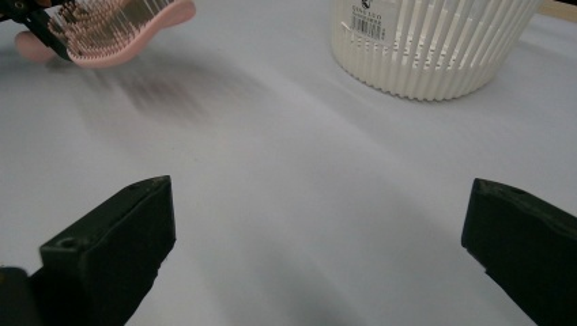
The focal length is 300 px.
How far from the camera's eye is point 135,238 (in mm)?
67

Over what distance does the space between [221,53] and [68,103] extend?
153 millimetres

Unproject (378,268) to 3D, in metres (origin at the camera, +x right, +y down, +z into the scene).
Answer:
(0.049, 0.056, 0.157)

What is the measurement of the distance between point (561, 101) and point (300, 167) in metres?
0.207

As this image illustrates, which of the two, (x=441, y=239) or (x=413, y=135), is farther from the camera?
(x=413, y=135)

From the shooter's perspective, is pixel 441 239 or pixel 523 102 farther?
pixel 523 102

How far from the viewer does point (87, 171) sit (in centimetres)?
22.1

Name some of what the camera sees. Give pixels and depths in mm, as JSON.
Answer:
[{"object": "brush", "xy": [116, 23], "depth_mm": 207}]

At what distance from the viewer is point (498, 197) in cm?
7.7

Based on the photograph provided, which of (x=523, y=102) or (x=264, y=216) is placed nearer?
(x=264, y=216)

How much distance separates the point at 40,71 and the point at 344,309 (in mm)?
388

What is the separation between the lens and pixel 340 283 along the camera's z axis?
15.4 cm

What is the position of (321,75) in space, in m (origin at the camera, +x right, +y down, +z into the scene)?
(0.031, -0.080, 0.271)

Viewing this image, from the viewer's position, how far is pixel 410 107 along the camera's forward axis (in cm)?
23.4

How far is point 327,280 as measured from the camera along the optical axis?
0.156 meters

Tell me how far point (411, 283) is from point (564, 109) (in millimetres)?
188

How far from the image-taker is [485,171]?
0.624 ft

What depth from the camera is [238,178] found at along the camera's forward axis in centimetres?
20.4
